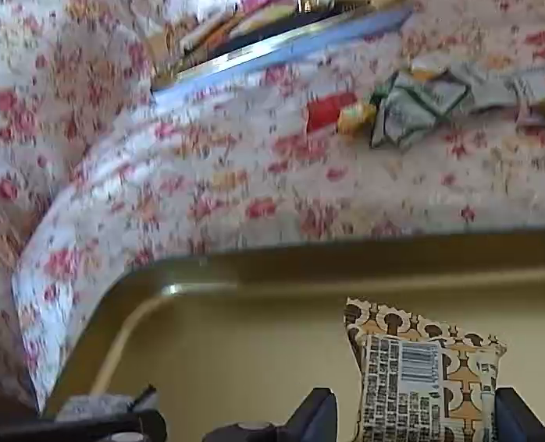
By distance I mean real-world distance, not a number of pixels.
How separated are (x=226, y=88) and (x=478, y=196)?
0.357m

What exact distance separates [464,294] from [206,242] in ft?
0.623

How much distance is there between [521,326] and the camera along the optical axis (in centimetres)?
27.4

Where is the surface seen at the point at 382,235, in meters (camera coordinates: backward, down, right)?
(-0.351, 0.008, 0.067)

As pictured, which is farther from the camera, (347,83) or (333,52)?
(333,52)

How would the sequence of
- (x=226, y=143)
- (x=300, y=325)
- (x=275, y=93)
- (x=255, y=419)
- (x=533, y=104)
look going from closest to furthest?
(x=255, y=419) < (x=300, y=325) < (x=533, y=104) < (x=226, y=143) < (x=275, y=93)

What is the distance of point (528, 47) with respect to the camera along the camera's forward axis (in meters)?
0.456

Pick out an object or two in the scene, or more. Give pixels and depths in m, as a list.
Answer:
- brown-and-white patterned snack packet [425, 380]: 0.129 m

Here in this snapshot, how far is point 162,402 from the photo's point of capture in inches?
13.01

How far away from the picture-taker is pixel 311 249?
34.7 cm

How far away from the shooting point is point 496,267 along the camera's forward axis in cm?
30.4

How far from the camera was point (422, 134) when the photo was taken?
39.7 centimetres

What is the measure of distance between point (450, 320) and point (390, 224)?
0.079 m

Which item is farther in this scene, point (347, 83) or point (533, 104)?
point (347, 83)

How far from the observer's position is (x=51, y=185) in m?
0.640

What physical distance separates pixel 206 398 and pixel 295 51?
0.389 meters

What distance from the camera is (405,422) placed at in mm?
122

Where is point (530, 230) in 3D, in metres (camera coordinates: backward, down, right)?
(-0.286, 0.004, 0.135)
